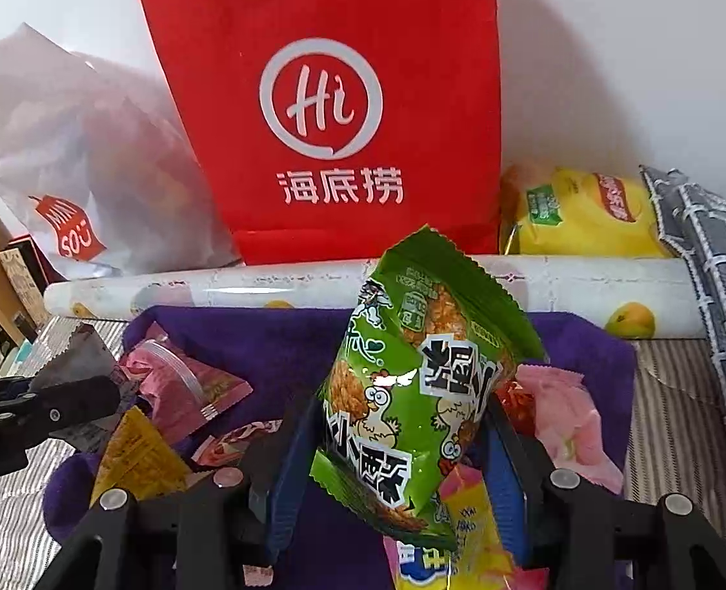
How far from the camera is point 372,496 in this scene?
0.090 meters

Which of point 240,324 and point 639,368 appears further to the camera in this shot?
point 240,324

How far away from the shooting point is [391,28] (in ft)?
0.605

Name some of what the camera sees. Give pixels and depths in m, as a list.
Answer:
- green snack bag [421, 379]: 0.087 m
- yellow chip bag [582, 211]: 0.278 m

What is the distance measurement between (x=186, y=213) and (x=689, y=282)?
16.63 inches

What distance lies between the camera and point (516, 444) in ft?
0.268

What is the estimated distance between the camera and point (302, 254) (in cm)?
32.7

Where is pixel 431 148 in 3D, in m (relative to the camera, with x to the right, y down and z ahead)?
(0.042, -0.092, 0.235)

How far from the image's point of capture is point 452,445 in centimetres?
8.6

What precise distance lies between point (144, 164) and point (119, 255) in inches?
3.46

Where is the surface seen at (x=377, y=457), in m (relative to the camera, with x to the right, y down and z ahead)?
(0.003, 0.038, 0.088)

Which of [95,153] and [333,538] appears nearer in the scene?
[333,538]

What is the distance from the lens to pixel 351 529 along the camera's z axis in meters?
0.188

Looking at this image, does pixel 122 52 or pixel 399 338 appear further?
pixel 122 52

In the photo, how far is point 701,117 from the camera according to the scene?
25.9 centimetres

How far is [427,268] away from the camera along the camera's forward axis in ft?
0.323

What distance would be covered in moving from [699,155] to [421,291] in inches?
16.27

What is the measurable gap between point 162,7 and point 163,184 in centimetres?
16.4
